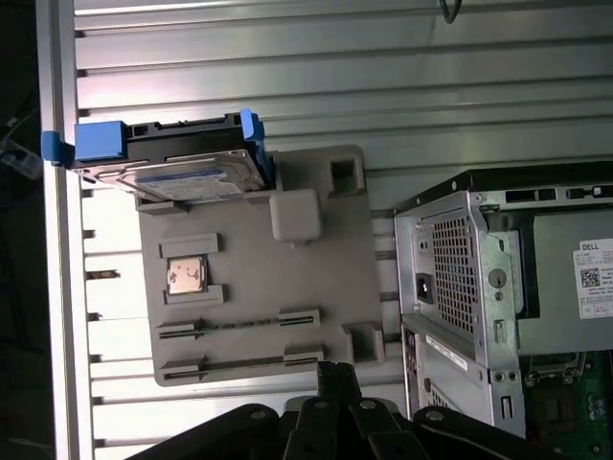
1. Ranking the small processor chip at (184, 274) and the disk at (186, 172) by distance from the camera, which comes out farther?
The small processor chip is farther.
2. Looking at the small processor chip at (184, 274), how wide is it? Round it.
It's about 3 cm across.
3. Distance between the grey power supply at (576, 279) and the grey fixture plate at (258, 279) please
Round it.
It's about 25 cm.
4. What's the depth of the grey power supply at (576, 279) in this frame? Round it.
Approximately 21 cm.
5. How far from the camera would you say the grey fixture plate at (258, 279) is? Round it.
Maybe 36 cm.
